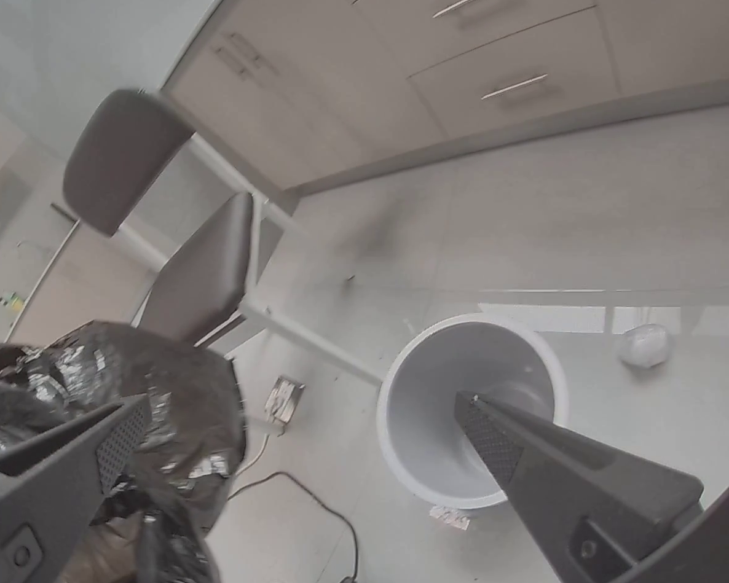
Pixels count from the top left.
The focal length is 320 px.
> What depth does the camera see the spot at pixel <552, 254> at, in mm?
Somewhere near 644mm.
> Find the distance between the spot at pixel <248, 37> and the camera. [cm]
It's roughly 64cm from the lens.
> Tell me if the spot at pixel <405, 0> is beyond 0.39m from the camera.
Yes
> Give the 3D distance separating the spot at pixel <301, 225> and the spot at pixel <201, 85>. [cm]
About 69cm apart.
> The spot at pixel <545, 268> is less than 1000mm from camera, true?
Yes
